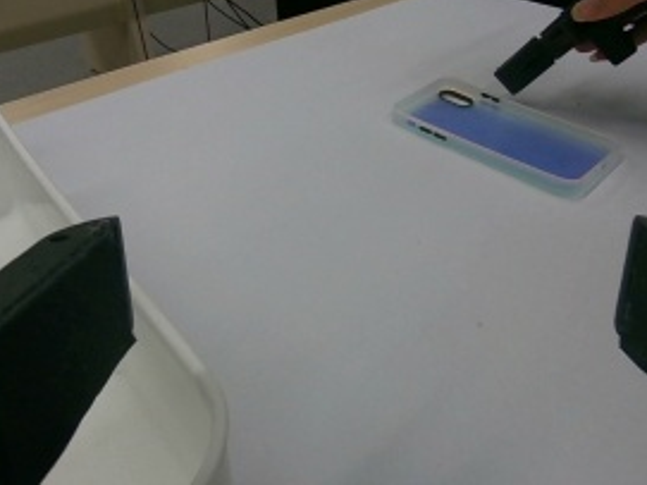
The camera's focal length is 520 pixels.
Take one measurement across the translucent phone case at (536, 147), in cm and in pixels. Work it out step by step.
Physical size ≈ 15.9 cm
Opposite edges: (413, 94), (604, 176)
Size in pixels = sqrt((604 - 413)^2 + (176 - 94)^2) = 208 px
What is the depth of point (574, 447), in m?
0.188
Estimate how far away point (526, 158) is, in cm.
34.4
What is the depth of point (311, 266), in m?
0.267
